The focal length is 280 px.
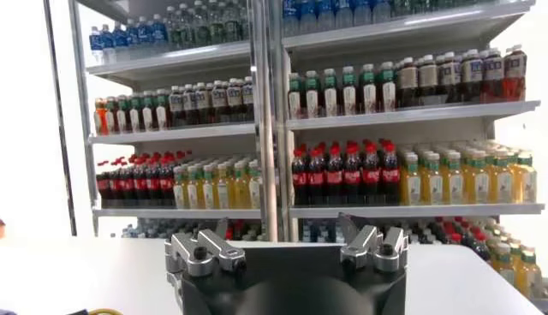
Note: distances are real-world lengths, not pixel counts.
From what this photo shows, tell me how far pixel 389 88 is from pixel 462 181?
1.413 feet

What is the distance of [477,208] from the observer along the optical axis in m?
0.986

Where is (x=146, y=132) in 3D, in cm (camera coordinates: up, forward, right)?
(13.0, 129.1, -59.4)

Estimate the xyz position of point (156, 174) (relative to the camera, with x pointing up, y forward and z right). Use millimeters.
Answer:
(-62, 1308, -557)

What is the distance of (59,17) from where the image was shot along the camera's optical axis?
2091 mm

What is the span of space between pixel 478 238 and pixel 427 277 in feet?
2.584

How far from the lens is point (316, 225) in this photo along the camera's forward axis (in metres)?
1.325

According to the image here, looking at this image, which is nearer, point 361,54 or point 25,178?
point 361,54

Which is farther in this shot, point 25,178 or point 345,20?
point 25,178

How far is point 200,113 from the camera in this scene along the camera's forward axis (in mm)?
1268

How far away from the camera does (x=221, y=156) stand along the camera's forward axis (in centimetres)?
159.6

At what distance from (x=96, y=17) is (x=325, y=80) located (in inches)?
76.18

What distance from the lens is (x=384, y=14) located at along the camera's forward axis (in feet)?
3.609

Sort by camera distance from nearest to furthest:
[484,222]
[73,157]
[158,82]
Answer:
[484,222] → [158,82] → [73,157]

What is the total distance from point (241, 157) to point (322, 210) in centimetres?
58.2

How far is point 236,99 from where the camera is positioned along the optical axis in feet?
4.015

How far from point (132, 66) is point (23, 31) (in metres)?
1.637

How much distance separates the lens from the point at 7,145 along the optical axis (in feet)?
7.664

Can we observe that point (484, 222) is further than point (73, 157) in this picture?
No

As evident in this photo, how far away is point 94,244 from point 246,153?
3.119ft

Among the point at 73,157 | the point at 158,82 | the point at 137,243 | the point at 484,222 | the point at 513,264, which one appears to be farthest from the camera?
the point at 73,157

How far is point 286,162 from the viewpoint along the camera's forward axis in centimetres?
116.0

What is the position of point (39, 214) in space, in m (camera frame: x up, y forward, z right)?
(-0.445, 2.341, -1.973)
